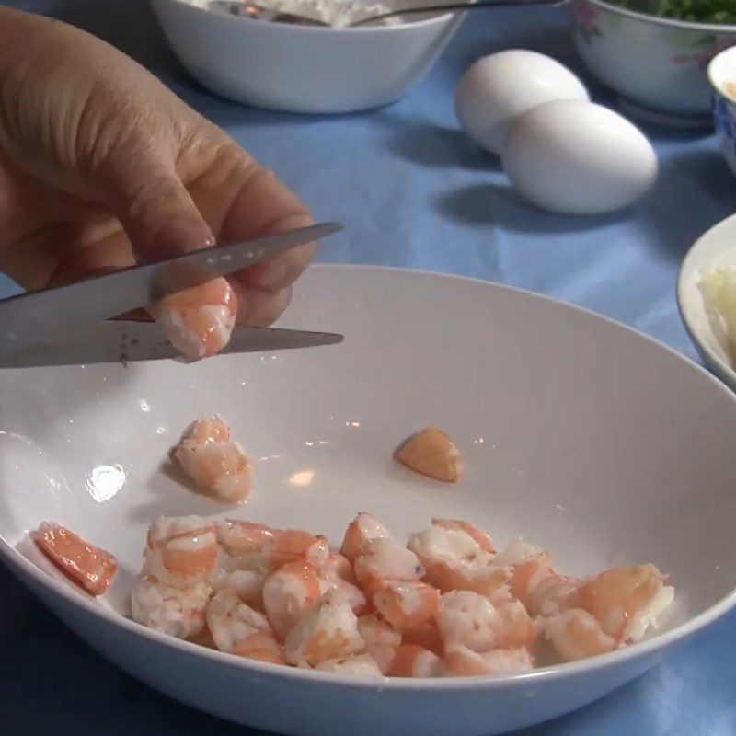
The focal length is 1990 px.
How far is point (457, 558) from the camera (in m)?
0.583
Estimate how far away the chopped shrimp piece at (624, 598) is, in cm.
56.5
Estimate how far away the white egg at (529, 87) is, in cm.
80.1
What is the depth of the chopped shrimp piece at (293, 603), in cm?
56.1
